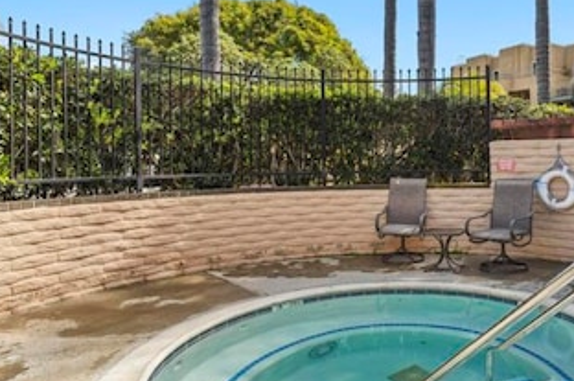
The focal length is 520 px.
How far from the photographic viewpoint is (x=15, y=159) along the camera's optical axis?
6018 mm

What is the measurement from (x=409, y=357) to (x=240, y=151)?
4623mm

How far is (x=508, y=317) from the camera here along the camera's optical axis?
2360 millimetres

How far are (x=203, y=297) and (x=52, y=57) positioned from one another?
10.2 feet

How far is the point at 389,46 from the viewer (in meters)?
18.7

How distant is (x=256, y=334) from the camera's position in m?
5.20

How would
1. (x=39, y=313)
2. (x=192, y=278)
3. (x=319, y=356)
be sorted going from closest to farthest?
(x=319, y=356) → (x=39, y=313) → (x=192, y=278)

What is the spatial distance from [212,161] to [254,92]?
126 centimetres

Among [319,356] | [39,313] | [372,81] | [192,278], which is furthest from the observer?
[372,81]

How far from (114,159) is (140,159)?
0.95 ft

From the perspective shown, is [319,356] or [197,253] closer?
[319,356]

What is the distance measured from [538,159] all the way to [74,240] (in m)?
6.13

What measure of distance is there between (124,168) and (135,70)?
1.26 m

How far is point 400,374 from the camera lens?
4296 mm

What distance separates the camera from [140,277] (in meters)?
7.05

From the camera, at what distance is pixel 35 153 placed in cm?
648

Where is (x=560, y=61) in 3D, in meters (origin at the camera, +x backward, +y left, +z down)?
(-32.88, -18.86, -8.96)

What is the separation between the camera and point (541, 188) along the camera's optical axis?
22.9ft

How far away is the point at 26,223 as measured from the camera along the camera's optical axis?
593 cm

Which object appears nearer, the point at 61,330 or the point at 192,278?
the point at 61,330

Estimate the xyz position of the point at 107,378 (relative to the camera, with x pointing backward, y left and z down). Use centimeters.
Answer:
(-386, 116, 127)

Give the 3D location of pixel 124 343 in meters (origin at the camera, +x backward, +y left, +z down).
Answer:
(-4.66, 1.27, 1.26)
